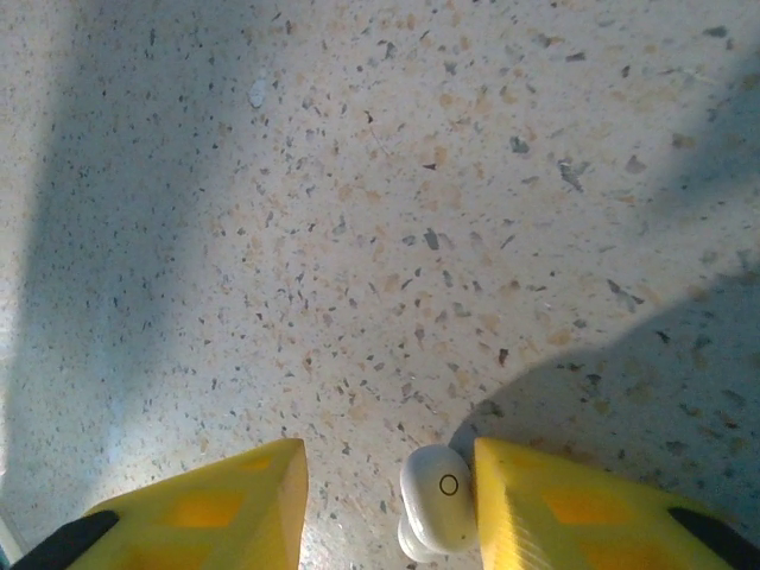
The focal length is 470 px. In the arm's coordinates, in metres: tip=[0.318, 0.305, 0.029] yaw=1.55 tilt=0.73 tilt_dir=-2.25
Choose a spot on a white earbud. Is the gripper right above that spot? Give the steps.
White earbud: pixel (436, 527)
Going straight down, the gripper lands at: (418, 445)
Offset right in the image ≈ 0.007 m
Offset up in the image ≈ -0.014 m
Image right, in the arm's axes = (cos(yaw), sin(yaw)) = (cos(1.55), sin(1.55)) = (0.021, 1.000)
Image up, in the arm's axes = (-sin(yaw), cos(yaw)) = (-1.000, 0.021)
Move = offset right * image right + offset up * image up = 0.007 * (0.021, 1.000) + (-0.014) * (-1.000, 0.021) = (0.014, 0.007) m
New position = tip + move = (0.318, 0.305) + (0.014, 0.007) = (0.332, 0.312) m
Length of the move = sqrt(0.014^2 + 0.007^2) = 0.016 m
Lined up (within 0.02 m)? 0.016 < 0.02, so yes
